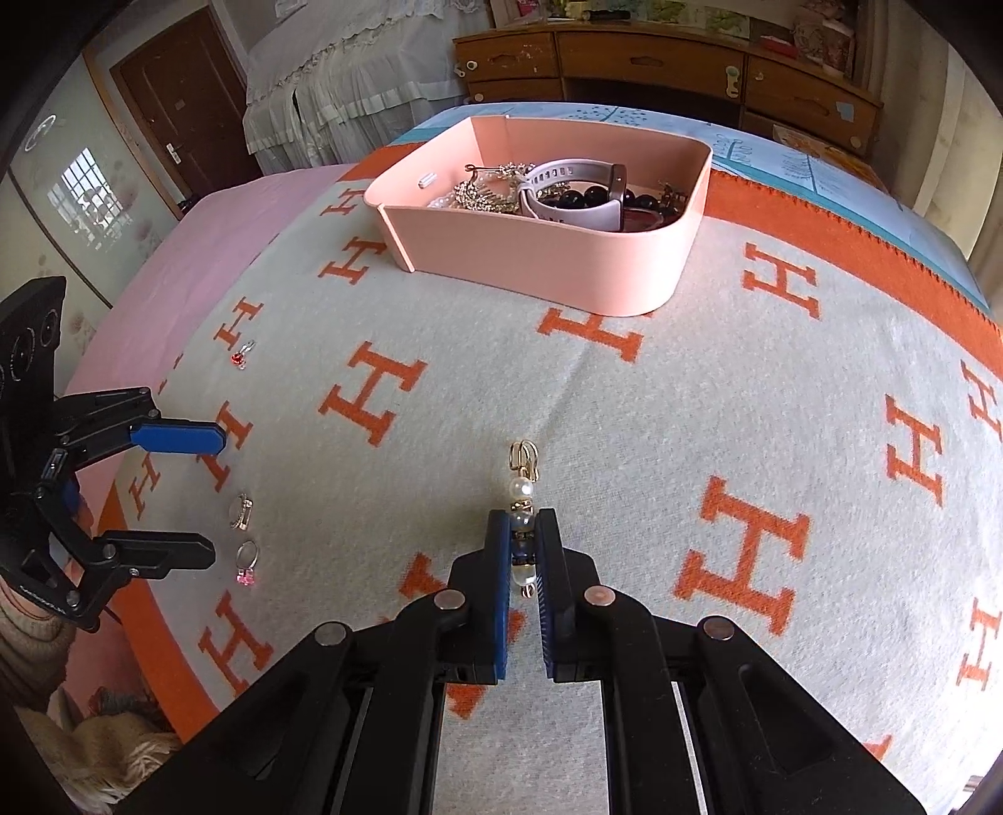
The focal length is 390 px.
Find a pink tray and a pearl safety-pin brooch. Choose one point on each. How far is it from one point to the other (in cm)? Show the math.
Pink tray: at (600, 273), depth ≈ 14.4 cm
Pearl safety-pin brooch: at (524, 454), depth ≈ 14.2 cm
Difference across the image ≈ 7.9 cm
Depth difference = 14.4 − 14.2 = 0.2 cm
Distance = √(difference across the image² + depth difference²) = √(7.9² + 0.2²) = 7.9 cm
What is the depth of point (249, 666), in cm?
12.1
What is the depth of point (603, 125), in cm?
18.2
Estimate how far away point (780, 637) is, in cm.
9.6
